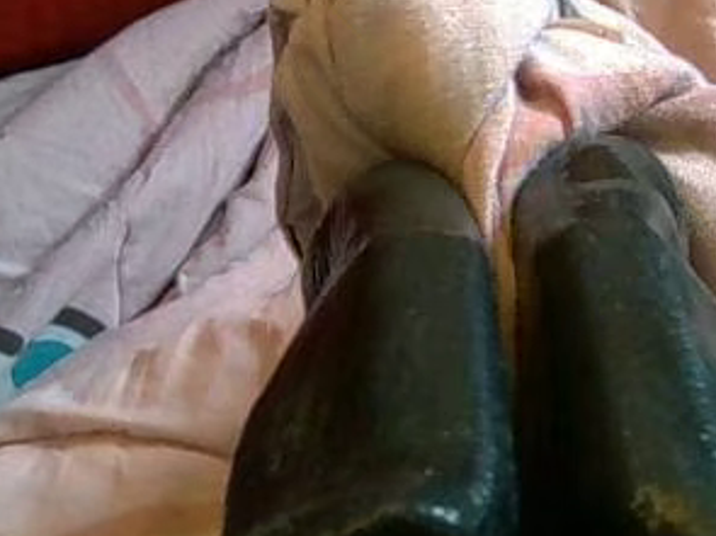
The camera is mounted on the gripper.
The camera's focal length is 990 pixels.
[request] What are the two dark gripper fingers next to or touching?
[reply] The two dark gripper fingers are up against a bunched piece of yellowish-beige fabric.
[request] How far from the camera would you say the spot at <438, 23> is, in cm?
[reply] 8.9 cm
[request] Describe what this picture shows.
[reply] Two dark, worn gripper fingers reach toward crumpled beige fabric, with pale pinkish cloth lying in folds around it.
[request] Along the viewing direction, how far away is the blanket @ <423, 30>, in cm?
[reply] 8.9 cm
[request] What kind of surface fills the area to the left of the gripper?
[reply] Rumpled, pale pinkish cloth
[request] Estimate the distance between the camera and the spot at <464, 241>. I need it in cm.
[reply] 7.3 cm
